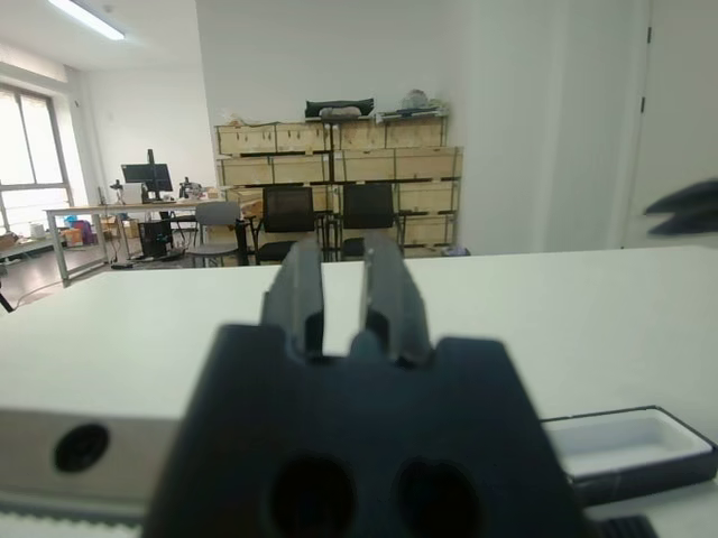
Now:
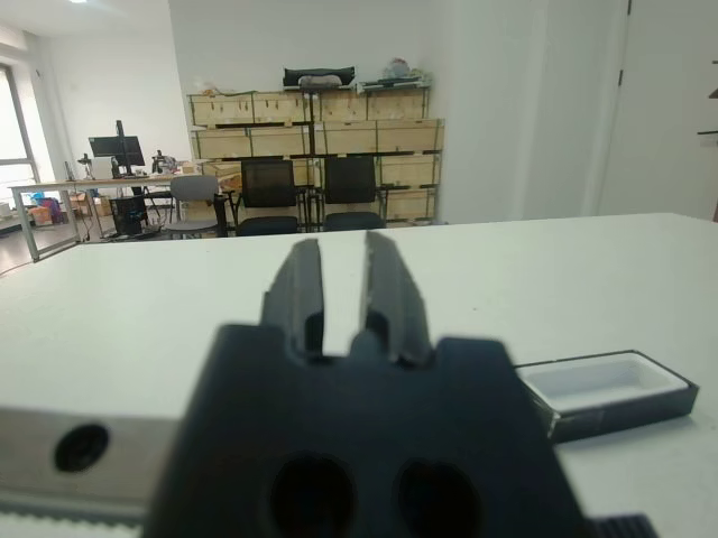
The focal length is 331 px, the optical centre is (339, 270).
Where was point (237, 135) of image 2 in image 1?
[260, 163]
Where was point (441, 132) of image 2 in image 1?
[459, 160]
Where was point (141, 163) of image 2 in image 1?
[170, 188]
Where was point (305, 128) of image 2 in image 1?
[325, 156]
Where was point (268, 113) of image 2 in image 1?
[290, 143]
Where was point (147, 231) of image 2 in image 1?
[172, 253]
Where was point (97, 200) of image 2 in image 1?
[126, 223]
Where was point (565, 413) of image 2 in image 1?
[579, 478]
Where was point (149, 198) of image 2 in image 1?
[175, 222]
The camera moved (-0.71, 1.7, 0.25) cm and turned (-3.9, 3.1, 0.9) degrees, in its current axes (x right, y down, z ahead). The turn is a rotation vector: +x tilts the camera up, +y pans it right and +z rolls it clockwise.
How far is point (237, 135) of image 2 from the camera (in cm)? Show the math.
Same point in image 1: (260, 163)
Lens distortion: small
Without the rotation = (260, 163) rotated by (3.9, -3.1, -0.9) degrees = (237, 137)
Parallax in y = 137 − 135 = 2 px, too small to triangulate
Depth by eye ≈ 277.2 cm
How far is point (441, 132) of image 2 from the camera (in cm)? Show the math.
Same point in image 1: (459, 160)
Lens distortion: small
Without the rotation = (459, 160) rotated by (3.9, -3.1, -0.9) degrees = (440, 135)
Parallax in y = 135 − 132 = 3 px, too small to triangulate
Depth by eye ≈ 280.0 cm
